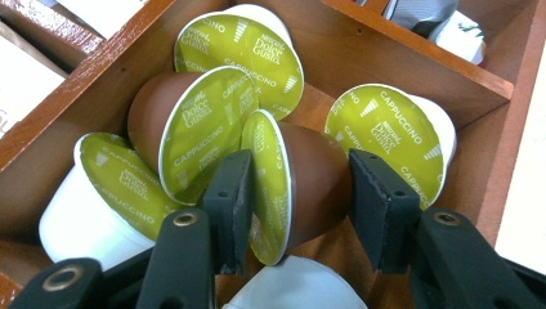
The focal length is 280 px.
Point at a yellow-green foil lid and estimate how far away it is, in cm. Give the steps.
Position in the image: (377, 124)
Endpoints: (341, 95), (443, 174)
Apparent size = √((443 − 341)² + (174 − 95)²) = 129 px
Physical size ≈ 4.7 cm
Depth = focal length × physical size ÷ apparent size = 280 × 4.7 ÷ 129 = 10.2 cm
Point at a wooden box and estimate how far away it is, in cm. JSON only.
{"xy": [356, 49], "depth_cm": 11.4}
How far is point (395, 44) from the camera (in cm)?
10.3
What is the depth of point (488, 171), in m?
0.088
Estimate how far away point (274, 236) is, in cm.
7.7
